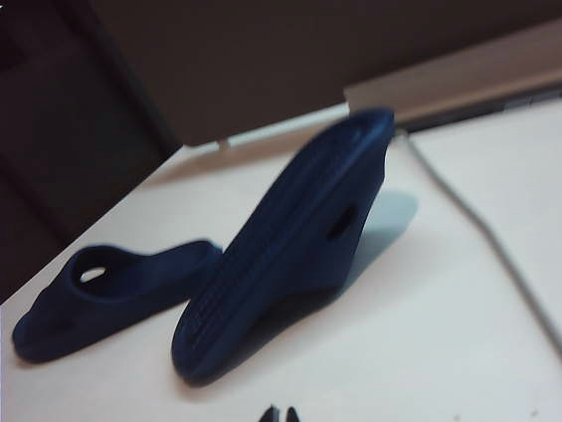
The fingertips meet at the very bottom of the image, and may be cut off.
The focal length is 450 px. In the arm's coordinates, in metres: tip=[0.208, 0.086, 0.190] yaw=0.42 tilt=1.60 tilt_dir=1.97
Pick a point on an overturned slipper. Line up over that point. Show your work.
Overturned slipper: at (283, 250)
Where the gripper would land: below the image
Gap right in the image ≈ -0.062 m
Gap up in the image ≈ 0.229 m
Image right, in the arm's axes = (cos(yaw), sin(yaw)) = (cos(0.42), sin(0.42)) = (0.913, 0.408)
Image up, in the arm's axes = (-sin(yaw), cos(yaw)) = (-0.408, 0.913)
Move = gap right × image right + gap up × image up = -0.062 × (0.913, 0.408) + 0.229 × (-0.408, 0.913) = (-0.150, 0.184) m
Target = tip + move = (0.208, 0.086) + (-0.150, 0.184) = (0.058, 0.270) m
Distance to move = √((-0.150)² + 0.184²) = 0.237 m
Lined up before the move (within 0.02 m)? 0.237 ≥ 0.02, so no
